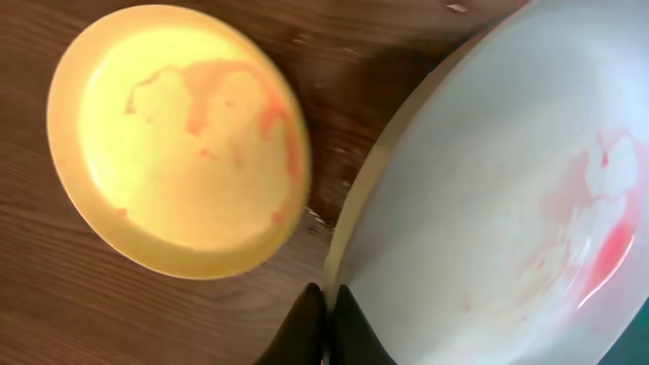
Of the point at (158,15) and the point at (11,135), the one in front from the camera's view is the point at (158,15).
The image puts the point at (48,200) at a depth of 269 mm.
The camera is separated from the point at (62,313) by 303 mm.
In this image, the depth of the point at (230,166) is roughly 238 mm.
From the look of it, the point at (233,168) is 238 mm from the camera.
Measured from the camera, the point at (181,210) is 254 mm away.
